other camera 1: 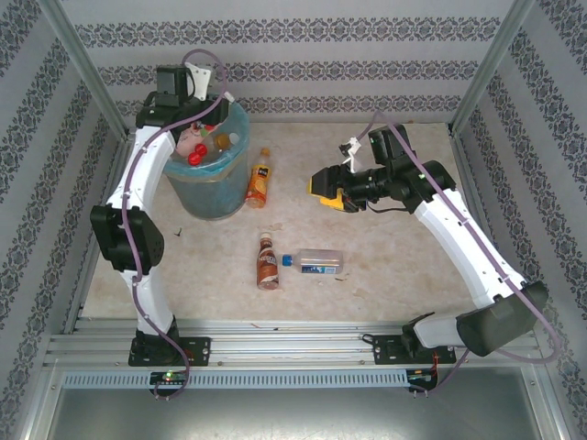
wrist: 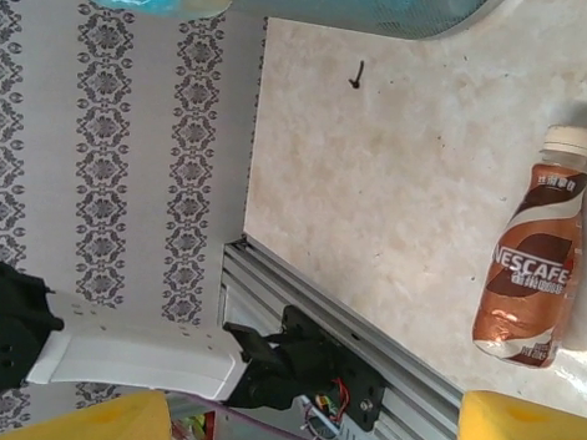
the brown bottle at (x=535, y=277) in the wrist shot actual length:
16.1 centimeters
